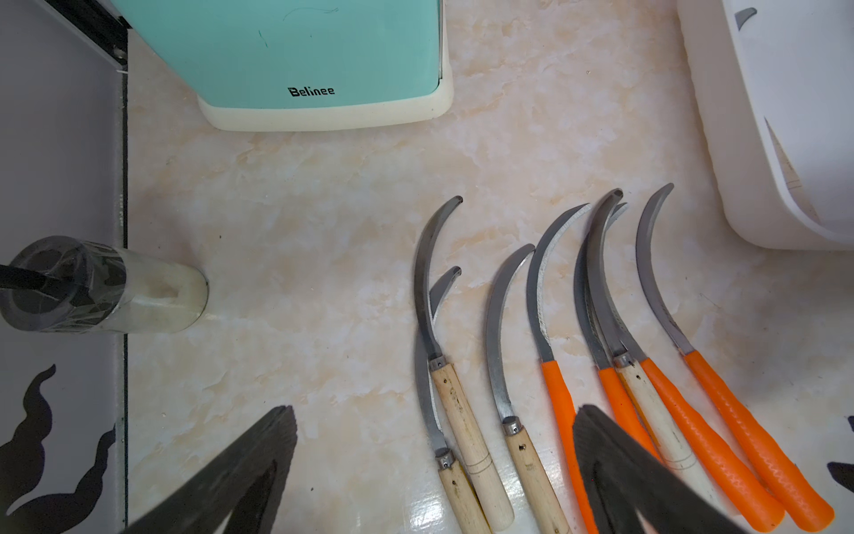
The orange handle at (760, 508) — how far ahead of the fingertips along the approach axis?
7.0 cm
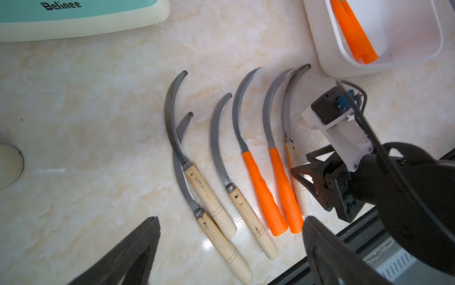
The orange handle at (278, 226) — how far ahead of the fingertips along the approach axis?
11.7 cm
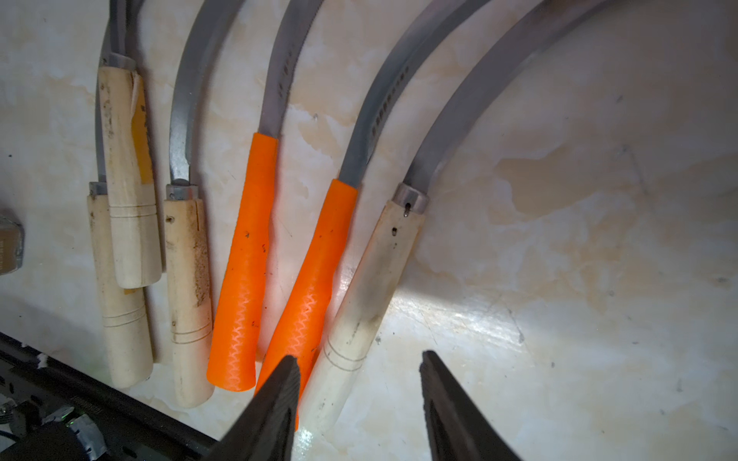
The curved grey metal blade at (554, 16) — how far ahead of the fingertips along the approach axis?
7.5 cm
